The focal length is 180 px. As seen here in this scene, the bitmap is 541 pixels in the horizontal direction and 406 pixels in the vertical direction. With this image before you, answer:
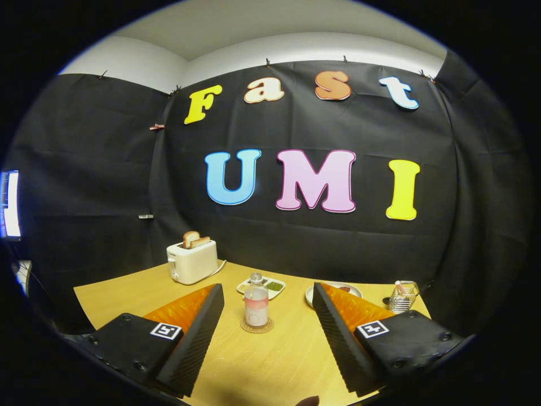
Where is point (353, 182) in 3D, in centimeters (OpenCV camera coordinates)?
(34.9, -10.3, 72.5)

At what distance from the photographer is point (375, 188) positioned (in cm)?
69.3

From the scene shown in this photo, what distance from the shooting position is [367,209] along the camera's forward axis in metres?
0.704

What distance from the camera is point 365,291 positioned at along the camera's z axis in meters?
0.558

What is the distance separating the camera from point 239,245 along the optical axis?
89.4 cm

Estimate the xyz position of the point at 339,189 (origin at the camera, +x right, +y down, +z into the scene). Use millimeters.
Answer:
(290, -69, 740)

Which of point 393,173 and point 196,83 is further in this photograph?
point 196,83

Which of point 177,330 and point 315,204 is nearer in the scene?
point 177,330

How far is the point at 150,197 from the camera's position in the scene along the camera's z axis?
1084 mm

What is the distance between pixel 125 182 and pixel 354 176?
1.303m

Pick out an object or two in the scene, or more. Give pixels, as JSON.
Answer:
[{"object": "table", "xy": [272, 361]}]

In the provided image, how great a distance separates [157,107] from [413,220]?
183.8cm

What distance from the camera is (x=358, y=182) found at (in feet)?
2.351

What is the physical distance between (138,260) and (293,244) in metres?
1.042

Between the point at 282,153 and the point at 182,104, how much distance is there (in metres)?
0.941

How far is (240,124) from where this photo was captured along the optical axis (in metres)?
0.895

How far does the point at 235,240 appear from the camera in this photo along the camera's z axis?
901mm
